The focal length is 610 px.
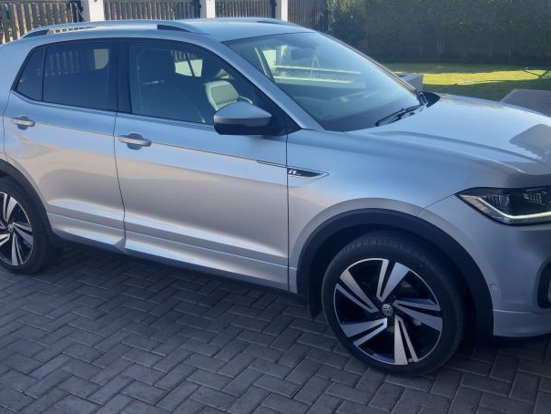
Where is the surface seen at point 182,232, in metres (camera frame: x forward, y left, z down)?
(3.80, 0.58, 0.16)

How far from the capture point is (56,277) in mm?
4822

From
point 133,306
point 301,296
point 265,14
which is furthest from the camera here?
point 265,14

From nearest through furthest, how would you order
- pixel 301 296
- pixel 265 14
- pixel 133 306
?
pixel 301 296 → pixel 133 306 → pixel 265 14

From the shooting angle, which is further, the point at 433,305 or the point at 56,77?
the point at 56,77

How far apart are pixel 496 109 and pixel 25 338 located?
11.2 feet

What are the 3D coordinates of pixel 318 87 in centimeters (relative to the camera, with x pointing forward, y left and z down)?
(382, -27, -75)

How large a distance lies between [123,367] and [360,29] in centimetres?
2085

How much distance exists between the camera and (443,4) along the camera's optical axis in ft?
67.5

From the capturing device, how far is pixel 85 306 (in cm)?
433

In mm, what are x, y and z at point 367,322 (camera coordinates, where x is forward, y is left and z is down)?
(3311, -497, 620)

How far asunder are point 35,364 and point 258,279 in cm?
139

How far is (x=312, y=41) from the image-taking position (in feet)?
14.4

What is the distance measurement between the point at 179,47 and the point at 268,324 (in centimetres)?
186

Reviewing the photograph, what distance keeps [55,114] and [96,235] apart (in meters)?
0.90

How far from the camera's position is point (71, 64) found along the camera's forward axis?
4280 mm

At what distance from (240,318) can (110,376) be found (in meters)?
0.93

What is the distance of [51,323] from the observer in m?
4.10

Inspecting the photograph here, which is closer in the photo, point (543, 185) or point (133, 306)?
point (543, 185)

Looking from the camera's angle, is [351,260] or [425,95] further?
[425,95]

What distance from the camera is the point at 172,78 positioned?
12.7ft

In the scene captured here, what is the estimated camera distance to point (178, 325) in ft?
13.1

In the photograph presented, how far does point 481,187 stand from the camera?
9.47ft
